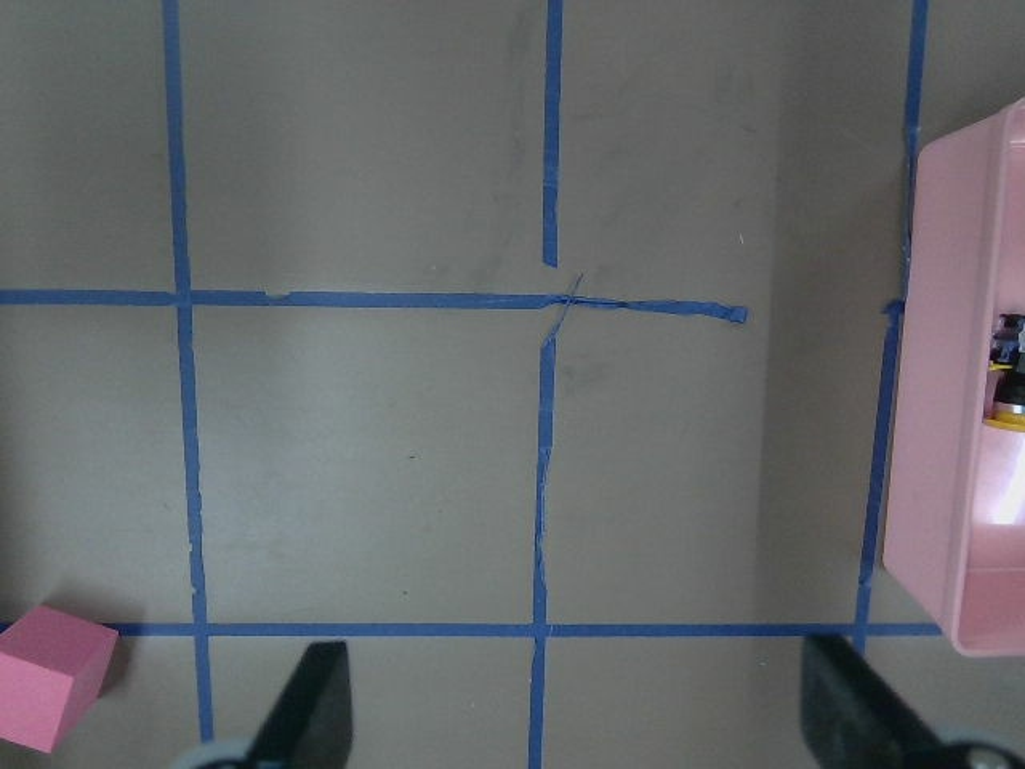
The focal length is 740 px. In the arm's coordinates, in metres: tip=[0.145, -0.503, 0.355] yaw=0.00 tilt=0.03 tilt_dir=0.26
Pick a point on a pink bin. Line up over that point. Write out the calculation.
Pink bin: at (955, 511)
Going straight down, the gripper lands at: (520, 414)
Error right in the image ~ 0.254 m
Error up in the image ~ -0.053 m
Image right, in the arm's axes = (cos(yaw), sin(yaw)) = (cos(0.00), sin(0.00)) = (1.000, 0.000)
Image up, in the arm's axes = (-sin(yaw), cos(yaw)) = (0.000, 1.000)
Move = error right * image right + error up * image up = 0.254 * (1.000, 0.000) + (-0.053) * (0.000, 1.000) = (0.254, -0.053) m
Goal = tip + move = (0.145, -0.503) + (0.254, -0.053) = (0.399, -0.556) m
Length of the move = sqrt(0.254**2 + (-0.053)**2) = 0.259 m
Already lined up (within 0.02 m)? 0.259 >= 0.02, so no
